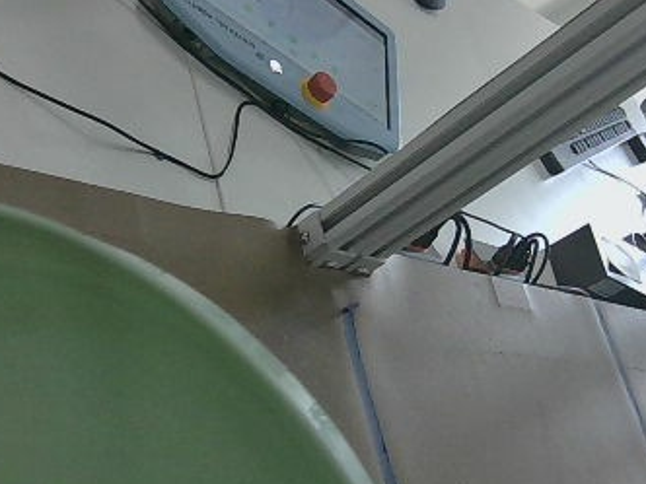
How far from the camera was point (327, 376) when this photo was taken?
593 millimetres

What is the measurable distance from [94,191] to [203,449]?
0.37 m

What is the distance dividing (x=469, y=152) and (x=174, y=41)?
379mm

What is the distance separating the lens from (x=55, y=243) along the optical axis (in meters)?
0.19

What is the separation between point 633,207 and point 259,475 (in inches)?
54.89

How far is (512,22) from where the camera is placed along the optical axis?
1.50 metres

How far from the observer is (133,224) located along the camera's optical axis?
541 mm

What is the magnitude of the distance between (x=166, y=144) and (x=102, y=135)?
2.42 inches

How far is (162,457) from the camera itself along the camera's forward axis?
0.19m

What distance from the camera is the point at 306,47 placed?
36.72 inches

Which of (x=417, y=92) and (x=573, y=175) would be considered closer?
(x=417, y=92)

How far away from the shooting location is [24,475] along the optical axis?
0.19 m

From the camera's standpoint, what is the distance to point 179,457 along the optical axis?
0.19 metres

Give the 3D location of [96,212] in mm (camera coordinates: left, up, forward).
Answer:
(129, 16, 525)

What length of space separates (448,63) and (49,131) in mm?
683

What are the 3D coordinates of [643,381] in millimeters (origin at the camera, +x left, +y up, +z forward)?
(-334, -146, 925)

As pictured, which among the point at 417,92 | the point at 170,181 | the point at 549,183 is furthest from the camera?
the point at 549,183

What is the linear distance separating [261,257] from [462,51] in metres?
0.77

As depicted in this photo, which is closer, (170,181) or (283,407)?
(283,407)

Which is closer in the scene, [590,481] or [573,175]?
[590,481]

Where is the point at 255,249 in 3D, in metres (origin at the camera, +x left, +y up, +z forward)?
(0.044, -0.005, 0.606)

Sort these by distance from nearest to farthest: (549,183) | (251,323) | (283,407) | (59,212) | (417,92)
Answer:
(283,407) < (59,212) < (251,323) < (417,92) < (549,183)

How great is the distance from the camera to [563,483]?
2.378 ft
